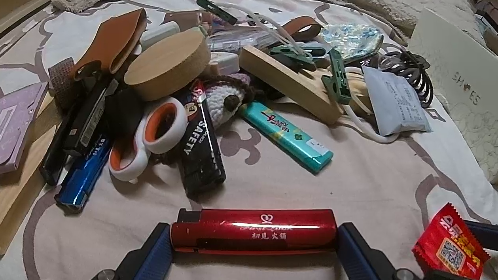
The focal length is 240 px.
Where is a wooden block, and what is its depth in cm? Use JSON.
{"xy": [291, 84], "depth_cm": 18.6}
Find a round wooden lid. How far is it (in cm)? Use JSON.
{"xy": [168, 65], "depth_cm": 14.1}
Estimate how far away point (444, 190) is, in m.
0.160
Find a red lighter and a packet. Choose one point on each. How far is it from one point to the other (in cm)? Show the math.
Red lighter: pixel (255, 231), depth ≈ 10.9 cm
Packet: pixel (451, 246), depth ≈ 11.6 cm
Difference across the image ≈ 13.4 cm
Depth difference = 11.6 − 10.9 = 0.7 cm
Straight-line distance = √(difference across the image² + depth difference²) = √(13.4² + 0.7²) = 13.4 cm
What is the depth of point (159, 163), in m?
0.148
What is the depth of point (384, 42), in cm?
38.2
